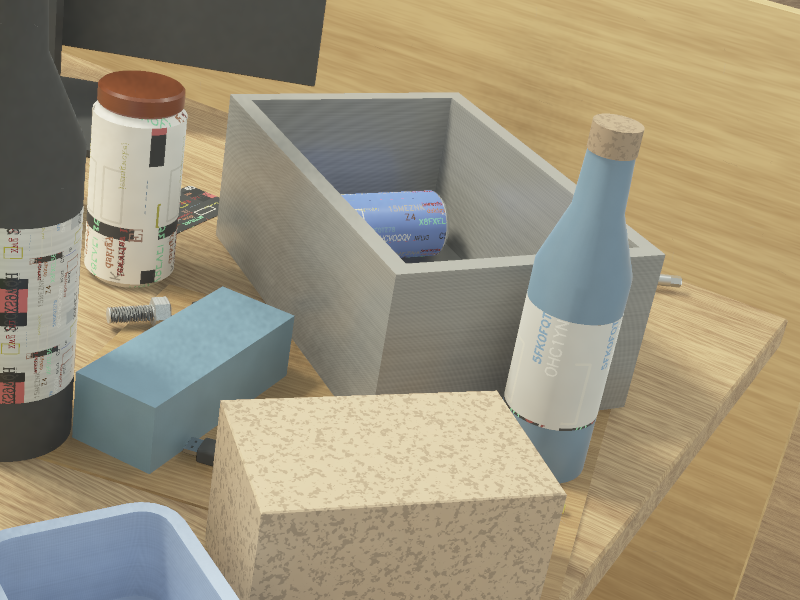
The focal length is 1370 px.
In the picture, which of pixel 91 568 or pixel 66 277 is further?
pixel 66 277

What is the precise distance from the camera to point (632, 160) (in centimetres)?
78.6

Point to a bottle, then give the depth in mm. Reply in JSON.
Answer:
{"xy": [576, 304], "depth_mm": 806}

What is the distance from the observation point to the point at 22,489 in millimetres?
780

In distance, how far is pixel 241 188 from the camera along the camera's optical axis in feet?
3.43

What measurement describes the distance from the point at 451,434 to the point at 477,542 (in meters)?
0.06

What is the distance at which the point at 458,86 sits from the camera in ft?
4.64

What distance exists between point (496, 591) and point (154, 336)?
0.28 meters

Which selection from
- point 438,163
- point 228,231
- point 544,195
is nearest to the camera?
point 544,195

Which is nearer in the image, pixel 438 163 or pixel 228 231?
pixel 228 231

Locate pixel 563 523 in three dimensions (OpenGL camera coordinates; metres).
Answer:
(0.099, -0.135, -0.829)

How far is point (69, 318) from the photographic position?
2.566 ft

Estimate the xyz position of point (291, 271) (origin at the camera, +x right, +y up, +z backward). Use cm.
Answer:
(-7.6, 2.0, -96.8)

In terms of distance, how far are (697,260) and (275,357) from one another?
58.4cm

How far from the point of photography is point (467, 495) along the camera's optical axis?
67.8 centimetres

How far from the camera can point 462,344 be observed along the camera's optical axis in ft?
2.85

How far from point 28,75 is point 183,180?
1.594 feet

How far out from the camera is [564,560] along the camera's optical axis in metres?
0.80

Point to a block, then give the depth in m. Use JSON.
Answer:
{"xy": [180, 377], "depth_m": 0.820}
